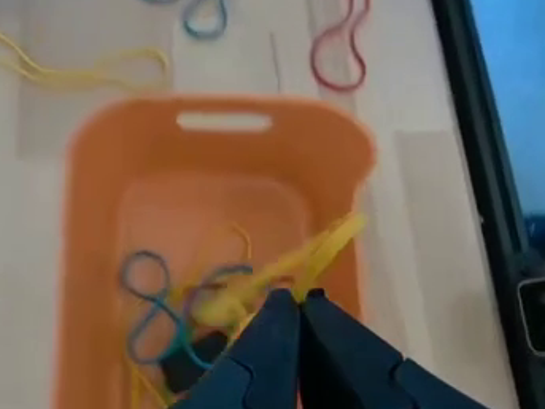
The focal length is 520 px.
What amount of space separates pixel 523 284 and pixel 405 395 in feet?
0.919

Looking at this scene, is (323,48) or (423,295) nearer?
(423,295)

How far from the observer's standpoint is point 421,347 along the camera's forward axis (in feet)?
0.998

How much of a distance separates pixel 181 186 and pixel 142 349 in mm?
94

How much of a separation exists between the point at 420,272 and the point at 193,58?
195mm

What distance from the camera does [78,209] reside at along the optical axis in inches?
8.75

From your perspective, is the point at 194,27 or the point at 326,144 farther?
the point at 194,27

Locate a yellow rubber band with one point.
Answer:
(320, 247)

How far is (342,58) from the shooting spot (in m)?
0.353

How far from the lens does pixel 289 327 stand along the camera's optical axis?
8.4 centimetres

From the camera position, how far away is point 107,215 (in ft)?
0.874

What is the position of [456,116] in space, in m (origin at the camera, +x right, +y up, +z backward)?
(0.124, 0.059, -0.361)

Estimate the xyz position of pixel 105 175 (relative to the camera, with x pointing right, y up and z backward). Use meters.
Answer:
(-0.085, 0.014, -0.255)

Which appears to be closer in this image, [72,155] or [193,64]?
[72,155]

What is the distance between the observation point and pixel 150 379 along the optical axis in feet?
0.872

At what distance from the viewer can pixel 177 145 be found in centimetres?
27.4

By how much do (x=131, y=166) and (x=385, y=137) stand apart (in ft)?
0.537

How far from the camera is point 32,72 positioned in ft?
1.003
